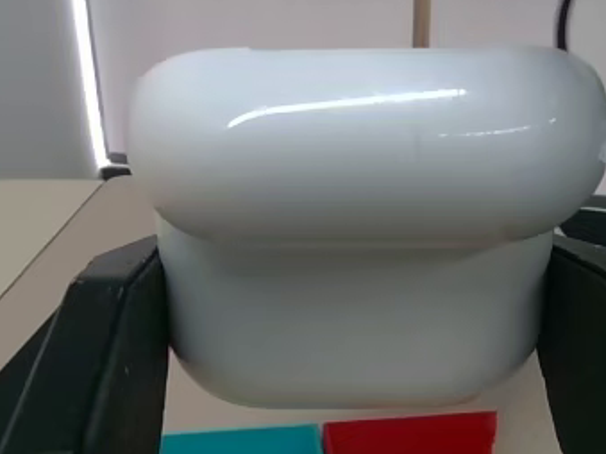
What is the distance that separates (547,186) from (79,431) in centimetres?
5.2

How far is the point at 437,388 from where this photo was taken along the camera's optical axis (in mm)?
93

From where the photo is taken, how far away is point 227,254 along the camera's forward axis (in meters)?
0.085

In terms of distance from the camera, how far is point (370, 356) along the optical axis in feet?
0.299

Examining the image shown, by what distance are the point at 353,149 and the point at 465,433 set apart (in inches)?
9.04

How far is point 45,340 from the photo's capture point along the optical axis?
0.235ft

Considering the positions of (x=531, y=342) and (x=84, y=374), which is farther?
(x=531, y=342)

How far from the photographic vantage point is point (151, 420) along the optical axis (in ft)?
0.280

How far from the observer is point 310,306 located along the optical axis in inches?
3.47

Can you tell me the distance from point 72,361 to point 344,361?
0.119 ft

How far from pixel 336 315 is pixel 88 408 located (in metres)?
0.035

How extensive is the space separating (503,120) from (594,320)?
27 millimetres

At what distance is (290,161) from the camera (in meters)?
0.073

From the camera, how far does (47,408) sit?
2.48 inches

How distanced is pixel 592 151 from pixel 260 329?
4.4cm

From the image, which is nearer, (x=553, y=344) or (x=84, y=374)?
(x=84, y=374)

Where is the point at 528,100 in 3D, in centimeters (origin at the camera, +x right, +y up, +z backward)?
(2.4, 1.3, -7.4)

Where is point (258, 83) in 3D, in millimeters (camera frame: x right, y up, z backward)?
(-5, 16, -76)

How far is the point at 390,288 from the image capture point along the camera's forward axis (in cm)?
8.7

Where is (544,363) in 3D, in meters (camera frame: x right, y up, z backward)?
(0.032, -0.018, -0.096)
